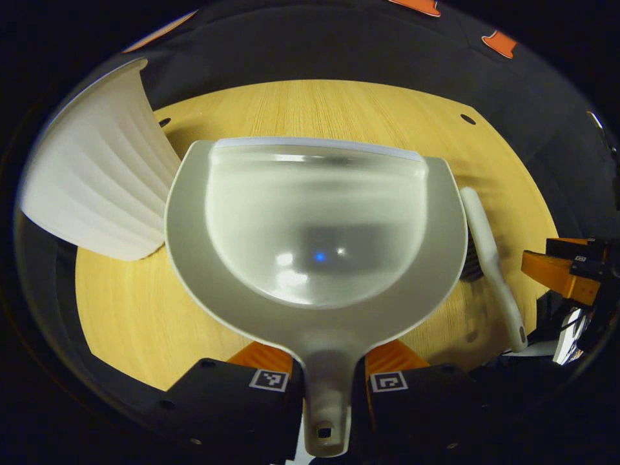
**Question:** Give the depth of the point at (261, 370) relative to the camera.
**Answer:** 69mm

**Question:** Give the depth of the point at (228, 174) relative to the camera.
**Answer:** 158mm

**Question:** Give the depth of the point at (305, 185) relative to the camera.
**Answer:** 160mm

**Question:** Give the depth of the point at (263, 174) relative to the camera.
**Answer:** 159mm

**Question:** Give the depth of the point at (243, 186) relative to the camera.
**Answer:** 159mm

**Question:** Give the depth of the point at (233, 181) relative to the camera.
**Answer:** 159mm

